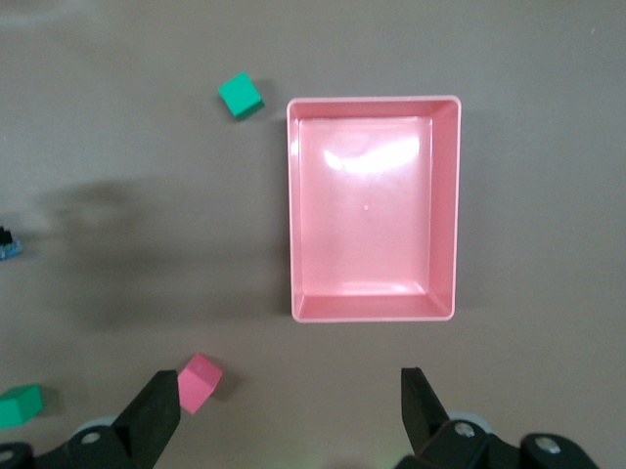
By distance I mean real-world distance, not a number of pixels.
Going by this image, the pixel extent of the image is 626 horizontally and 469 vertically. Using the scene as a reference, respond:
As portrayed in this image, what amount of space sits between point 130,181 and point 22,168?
7.43 inches

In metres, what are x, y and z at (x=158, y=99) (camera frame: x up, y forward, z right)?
(0.226, 0.620, -0.258)

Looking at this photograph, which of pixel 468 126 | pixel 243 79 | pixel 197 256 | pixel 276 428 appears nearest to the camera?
pixel 243 79

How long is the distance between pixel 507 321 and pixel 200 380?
0.539m

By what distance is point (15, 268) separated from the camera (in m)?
0.666

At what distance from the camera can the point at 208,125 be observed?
24.59 inches

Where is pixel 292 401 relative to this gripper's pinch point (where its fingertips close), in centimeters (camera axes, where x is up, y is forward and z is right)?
(-24.3, 52.8, -3.0)

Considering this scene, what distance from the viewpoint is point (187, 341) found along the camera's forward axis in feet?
2.230

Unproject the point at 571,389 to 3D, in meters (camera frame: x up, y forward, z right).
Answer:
(-0.277, 0.676, 0.463)

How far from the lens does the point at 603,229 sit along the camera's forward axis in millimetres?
634

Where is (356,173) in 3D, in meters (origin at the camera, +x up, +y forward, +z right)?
(0.104, 0.630, 0.068)

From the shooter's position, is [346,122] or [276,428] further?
[276,428]

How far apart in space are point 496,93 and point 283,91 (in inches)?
13.58

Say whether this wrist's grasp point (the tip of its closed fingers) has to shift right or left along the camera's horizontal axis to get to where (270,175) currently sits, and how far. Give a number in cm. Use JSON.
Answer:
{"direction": "left", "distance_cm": 6.4}

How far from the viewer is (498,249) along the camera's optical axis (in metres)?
0.643

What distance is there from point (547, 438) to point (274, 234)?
1.872 feet

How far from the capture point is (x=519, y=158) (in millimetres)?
620

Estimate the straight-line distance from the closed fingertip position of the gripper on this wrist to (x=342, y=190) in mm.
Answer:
493

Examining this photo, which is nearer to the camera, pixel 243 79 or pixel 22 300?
pixel 243 79

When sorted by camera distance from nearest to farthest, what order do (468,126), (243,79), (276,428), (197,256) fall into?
(243,79) < (468,126) < (197,256) < (276,428)

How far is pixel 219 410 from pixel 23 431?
1.239 feet

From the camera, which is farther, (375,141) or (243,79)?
(375,141)

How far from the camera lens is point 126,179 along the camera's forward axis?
25.20 inches

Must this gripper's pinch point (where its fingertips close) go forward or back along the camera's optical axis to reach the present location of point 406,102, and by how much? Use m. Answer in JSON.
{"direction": "forward", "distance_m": 0.371}

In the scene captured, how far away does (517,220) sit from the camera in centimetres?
63.5

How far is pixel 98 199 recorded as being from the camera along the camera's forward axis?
646mm

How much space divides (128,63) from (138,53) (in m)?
0.023
